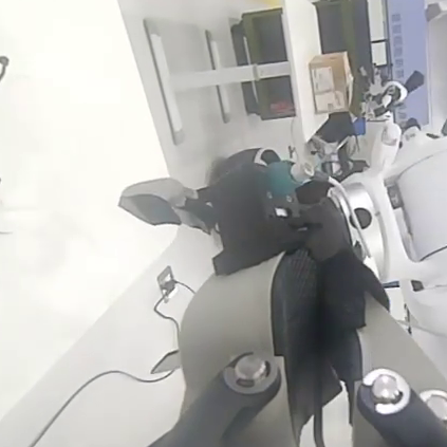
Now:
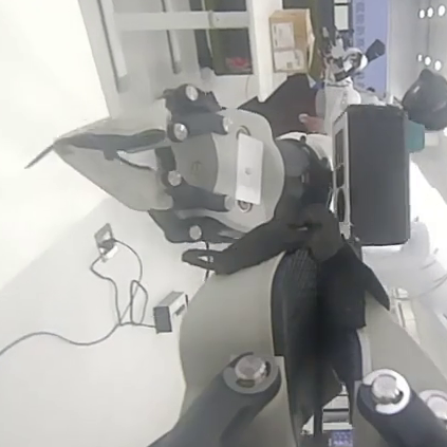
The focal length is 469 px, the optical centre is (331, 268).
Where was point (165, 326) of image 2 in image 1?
hidden
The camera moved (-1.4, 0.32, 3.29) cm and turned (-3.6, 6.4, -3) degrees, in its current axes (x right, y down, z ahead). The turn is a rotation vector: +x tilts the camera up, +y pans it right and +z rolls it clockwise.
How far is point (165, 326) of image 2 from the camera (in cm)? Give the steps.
Match in image 1: hidden, so can't triangulate
Depth by eye ≈ 225.4 cm
